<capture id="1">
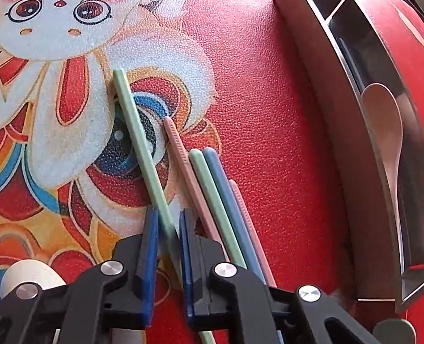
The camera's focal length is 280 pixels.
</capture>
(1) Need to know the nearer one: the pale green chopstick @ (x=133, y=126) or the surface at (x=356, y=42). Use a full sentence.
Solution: Of the pale green chopstick @ (x=133, y=126) and the surface at (x=356, y=42), the lower depth value goes to the pale green chopstick @ (x=133, y=126).
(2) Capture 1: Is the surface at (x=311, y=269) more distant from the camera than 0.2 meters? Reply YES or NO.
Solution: NO
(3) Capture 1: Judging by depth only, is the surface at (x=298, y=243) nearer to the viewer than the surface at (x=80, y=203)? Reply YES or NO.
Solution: NO
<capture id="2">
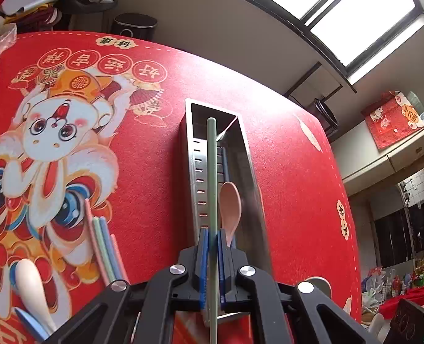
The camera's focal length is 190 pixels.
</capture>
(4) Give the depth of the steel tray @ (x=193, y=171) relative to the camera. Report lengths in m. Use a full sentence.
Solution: The steel tray @ (x=193, y=171) has a depth from the camera of 0.209 meters.
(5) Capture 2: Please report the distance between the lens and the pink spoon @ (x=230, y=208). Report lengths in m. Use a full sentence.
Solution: The camera is separated from the pink spoon @ (x=230, y=208) by 0.229 meters.
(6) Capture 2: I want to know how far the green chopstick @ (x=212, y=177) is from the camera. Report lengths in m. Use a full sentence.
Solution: The depth of the green chopstick @ (x=212, y=177) is 0.121 meters.
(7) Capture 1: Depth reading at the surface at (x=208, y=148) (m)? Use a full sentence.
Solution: The surface at (x=208, y=148) appears at a camera distance of 0.144 meters.
